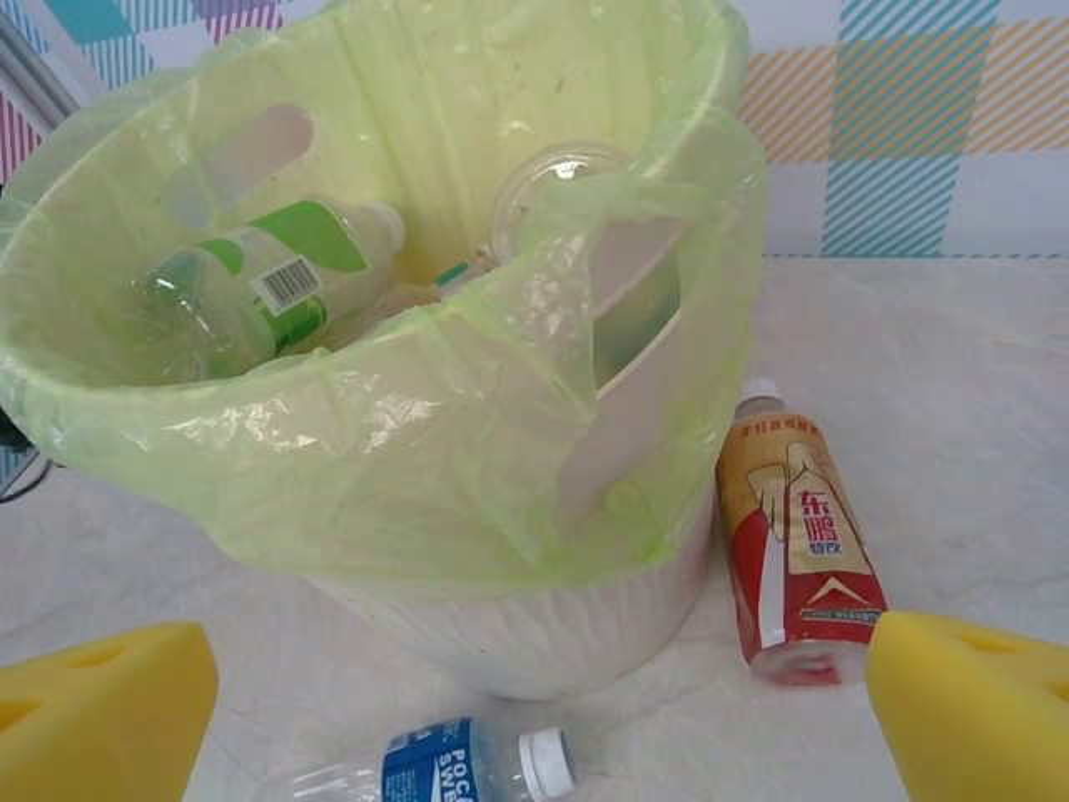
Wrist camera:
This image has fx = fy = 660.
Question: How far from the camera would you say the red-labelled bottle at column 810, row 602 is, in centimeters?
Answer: About 31.1 cm.

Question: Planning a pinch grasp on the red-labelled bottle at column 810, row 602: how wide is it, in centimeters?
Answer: Approximately 6.6 cm.

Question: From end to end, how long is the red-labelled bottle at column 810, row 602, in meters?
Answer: I'd put the red-labelled bottle at column 810, row 602 at 0.175 m.

